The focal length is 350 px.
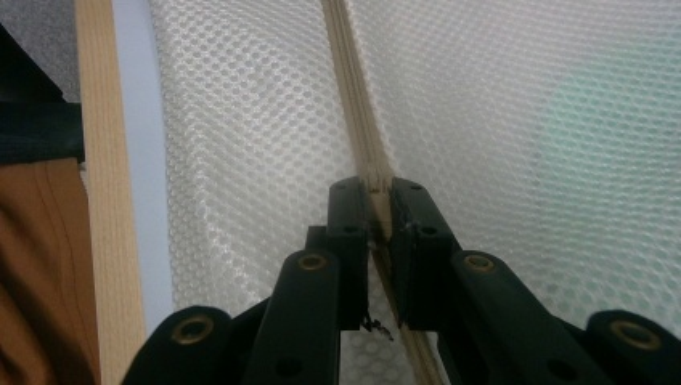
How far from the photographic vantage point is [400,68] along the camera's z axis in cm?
14.7

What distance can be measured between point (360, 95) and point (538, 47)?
8.6cm

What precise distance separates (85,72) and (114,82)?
0.02 metres

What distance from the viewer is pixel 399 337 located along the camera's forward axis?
0.09m

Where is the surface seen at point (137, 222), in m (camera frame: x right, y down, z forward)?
(-0.077, 0.011, 0.132)

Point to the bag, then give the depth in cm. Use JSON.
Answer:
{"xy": [42, 255], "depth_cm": 18.1}

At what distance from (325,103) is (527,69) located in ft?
0.29

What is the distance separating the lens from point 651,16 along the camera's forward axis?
5.85 inches

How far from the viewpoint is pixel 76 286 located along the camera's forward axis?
0.18 metres

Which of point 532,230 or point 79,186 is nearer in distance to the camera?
point 532,230

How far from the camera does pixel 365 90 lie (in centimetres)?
12.9

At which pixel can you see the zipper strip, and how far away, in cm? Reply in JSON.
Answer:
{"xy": [354, 97], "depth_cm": 12.7}

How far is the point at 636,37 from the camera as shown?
0.482 ft

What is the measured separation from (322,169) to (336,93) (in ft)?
0.10

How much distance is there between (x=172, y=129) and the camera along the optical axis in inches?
5.41

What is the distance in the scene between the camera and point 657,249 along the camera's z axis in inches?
4.32

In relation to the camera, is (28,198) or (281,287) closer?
(281,287)

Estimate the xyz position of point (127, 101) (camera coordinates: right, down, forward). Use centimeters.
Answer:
(-8.7, -3.7, 14.2)

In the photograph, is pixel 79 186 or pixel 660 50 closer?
pixel 660 50
